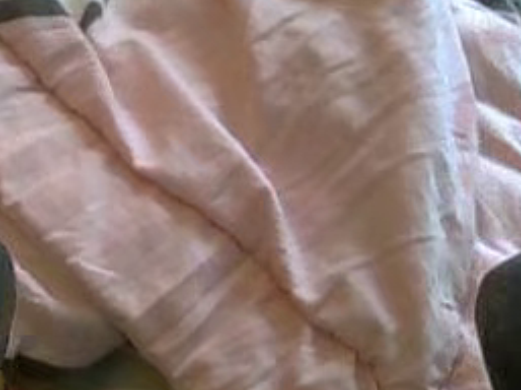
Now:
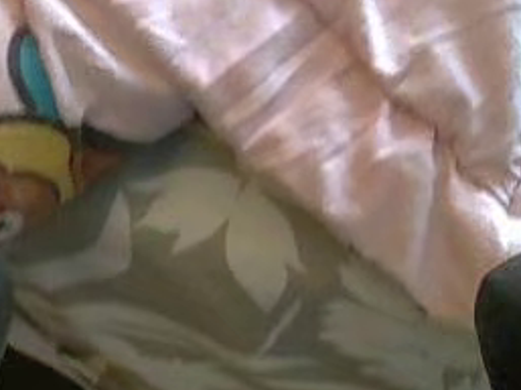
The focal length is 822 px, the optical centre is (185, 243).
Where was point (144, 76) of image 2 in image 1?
[76, 307]
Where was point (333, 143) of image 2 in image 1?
[260, 368]
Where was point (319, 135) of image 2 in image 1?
[245, 361]
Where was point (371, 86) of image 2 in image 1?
[294, 312]
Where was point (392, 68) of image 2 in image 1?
[311, 295]
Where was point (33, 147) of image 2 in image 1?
out of view
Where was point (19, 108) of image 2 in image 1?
out of view
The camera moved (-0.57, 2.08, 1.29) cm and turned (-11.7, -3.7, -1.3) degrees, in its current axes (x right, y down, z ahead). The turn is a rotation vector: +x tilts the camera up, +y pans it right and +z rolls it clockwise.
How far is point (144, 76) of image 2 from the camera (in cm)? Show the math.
Match in image 1: (76, 307)
Lens distortion: small
With the camera's turn undone = (76, 307) rotated by (11.7, 3.7, 1.3) degrees = (130, 137)
Shift in y = 137 - 76 = 61 px
Pixels from centre = 137 - 243 = -106 px
Depth = (focal length * move down - pixels from centre * move ahead) / shift = (822 * 2.08 - (-106) * 1.29) / 61 = (1709.76 - (-136.74)) / 61 = 1846.5 / 61 = 30.3 cm
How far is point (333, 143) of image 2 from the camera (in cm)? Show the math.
Match in image 1: (260, 368)
Lens distortion: small
With the camera's turn undone = (260, 368) rotated by (11.7, 3.7, 1.3) degrees = (312, 202)
Shift in y = 202 - 143 = 59 px
Pixels from centre = 202 - 243 = -41 px
Depth = (focal length * move down - pixels from centre * move ahead) / shift = (822 * 2.08 - (-41) * 1.29) / 59 = (1709.76 - (-52.89)) / 59 = 1762.65 / 59 = 29.9 cm
